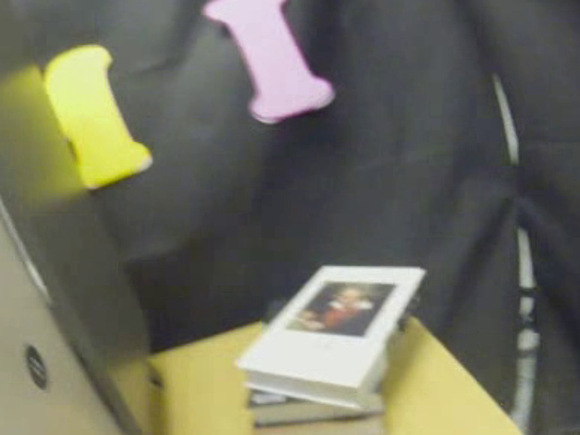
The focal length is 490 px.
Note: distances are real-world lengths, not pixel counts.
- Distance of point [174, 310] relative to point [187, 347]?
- 8.7 cm
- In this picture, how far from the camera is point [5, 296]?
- 26.3 cm
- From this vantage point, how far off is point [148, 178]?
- 74.9 cm
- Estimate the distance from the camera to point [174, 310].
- 76.9 cm
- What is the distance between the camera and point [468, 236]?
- 87.5 cm
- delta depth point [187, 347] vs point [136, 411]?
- 32.1 cm
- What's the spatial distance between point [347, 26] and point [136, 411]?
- 76.7 cm
